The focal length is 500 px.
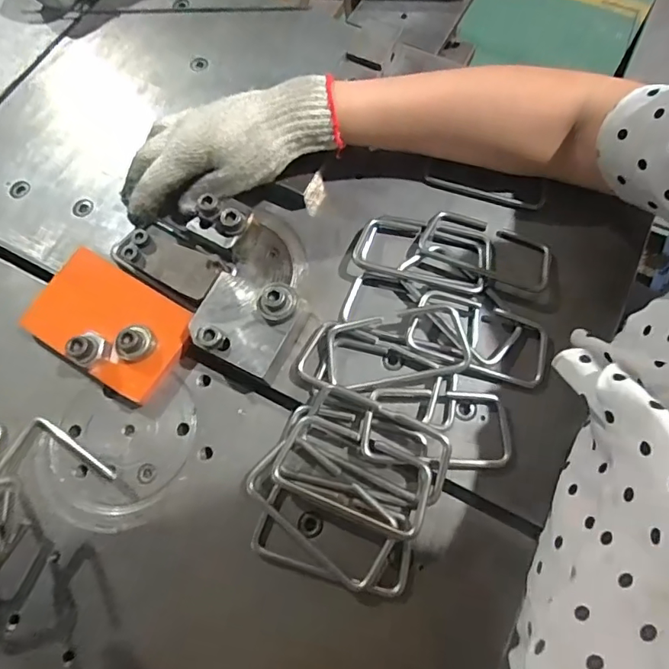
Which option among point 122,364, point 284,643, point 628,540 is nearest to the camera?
point 628,540

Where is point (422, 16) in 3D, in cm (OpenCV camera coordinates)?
(9.2, -33.2, 48.7)

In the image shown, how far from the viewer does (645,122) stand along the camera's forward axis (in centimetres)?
30.8

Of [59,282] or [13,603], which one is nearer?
[13,603]

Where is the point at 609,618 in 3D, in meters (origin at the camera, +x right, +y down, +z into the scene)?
(0.126, 0.128, 0.231)

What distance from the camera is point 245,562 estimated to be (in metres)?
0.361

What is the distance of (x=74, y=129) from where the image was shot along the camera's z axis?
1.561 ft

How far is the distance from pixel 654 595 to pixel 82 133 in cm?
54.5

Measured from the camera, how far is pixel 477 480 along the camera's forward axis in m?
0.357

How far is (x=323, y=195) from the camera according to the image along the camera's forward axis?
0.431 m

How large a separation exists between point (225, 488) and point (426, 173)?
0.295m

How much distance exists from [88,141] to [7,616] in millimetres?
377

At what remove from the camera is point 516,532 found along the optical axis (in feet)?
1.137

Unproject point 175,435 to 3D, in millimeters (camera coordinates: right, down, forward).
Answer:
(-115, 72, 390)

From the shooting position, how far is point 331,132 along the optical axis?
0.377 meters

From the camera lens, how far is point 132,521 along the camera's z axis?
0.373 metres

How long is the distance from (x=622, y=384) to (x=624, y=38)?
2.178 meters

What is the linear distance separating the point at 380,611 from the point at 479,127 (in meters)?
0.354

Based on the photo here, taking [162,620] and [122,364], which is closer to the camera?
[162,620]

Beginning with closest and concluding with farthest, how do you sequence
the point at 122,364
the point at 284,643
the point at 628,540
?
the point at 628,540
the point at 284,643
the point at 122,364

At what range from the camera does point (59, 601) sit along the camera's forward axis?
36.7 cm

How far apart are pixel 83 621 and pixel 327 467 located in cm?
18.2

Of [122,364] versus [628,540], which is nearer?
[628,540]
